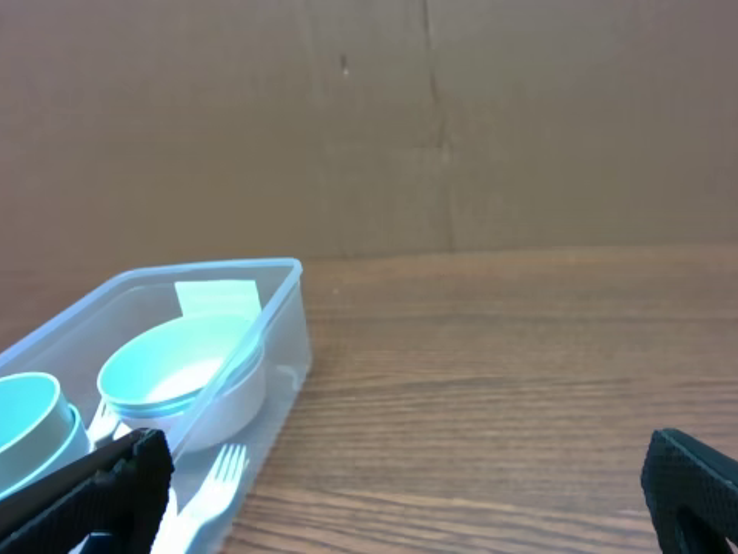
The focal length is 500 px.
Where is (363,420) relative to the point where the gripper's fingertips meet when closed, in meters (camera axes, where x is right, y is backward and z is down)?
(-0.009, -0.287, 0.075)

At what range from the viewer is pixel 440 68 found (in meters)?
0.532

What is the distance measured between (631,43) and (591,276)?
0.769 ft

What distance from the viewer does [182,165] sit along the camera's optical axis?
2.214ft

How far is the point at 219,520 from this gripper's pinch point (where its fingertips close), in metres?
0.267

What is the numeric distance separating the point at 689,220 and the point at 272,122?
0.496m

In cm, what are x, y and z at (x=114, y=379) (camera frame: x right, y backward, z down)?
(-19.4, -39.3, 7.8)

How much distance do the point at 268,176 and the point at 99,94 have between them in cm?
24.3

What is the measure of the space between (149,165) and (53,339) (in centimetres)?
35.8

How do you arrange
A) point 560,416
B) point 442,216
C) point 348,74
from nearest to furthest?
point 560,416 → point 348,74 → point 442,216

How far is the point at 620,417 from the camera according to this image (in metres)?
0.334

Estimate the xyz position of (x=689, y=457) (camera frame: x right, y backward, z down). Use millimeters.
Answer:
(52, -77, 29)

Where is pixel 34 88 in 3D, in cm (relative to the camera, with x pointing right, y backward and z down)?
(-44.0, -68.0, -24.9)

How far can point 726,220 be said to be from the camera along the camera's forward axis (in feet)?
1.709

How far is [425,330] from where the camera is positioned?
0.481m

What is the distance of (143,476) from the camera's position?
0.090m

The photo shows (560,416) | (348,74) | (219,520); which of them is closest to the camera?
(219,520)

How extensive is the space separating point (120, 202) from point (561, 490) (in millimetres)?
684

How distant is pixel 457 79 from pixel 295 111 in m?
0.194

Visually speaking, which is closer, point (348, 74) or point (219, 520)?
point (219, 520)

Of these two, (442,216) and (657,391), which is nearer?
(657,391)

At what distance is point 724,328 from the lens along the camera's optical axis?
39.7 centimetres

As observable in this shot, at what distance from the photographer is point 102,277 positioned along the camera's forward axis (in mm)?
770

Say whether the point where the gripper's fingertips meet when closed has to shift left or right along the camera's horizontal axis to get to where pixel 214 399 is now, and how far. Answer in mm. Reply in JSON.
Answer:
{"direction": "left", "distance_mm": 90}

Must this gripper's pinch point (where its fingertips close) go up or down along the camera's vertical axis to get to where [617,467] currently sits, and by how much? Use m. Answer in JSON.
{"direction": "down", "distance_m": 0.083}

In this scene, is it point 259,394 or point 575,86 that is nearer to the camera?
point 259,394

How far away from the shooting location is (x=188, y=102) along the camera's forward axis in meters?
0.630
